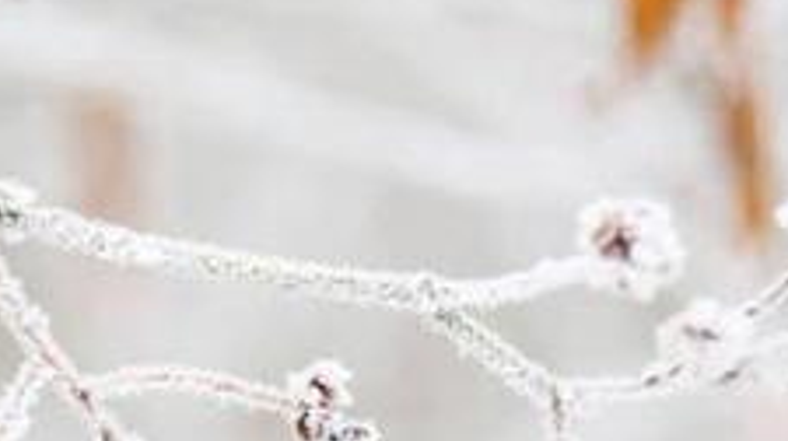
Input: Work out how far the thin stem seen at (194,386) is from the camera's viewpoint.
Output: Approximately 29.4cm
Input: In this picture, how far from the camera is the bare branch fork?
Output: Approximately 30.0cm
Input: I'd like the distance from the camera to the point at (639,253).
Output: Approximately 30.3cm
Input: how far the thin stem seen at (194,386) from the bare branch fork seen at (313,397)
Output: Approximately 1.4cm
